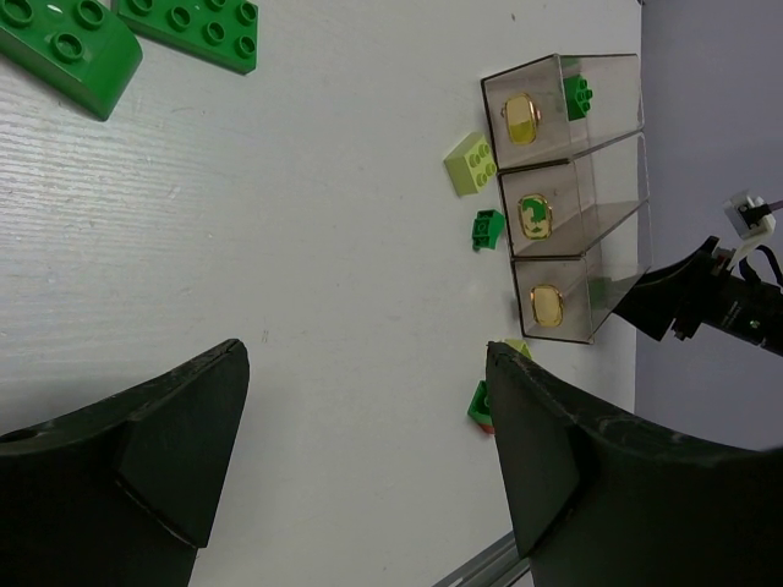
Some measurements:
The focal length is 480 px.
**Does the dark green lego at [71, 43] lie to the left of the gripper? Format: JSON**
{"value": true}

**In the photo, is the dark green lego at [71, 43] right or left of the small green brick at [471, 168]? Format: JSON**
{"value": "left"}

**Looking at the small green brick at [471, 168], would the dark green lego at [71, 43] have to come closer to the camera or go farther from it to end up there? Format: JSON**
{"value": "farther"}

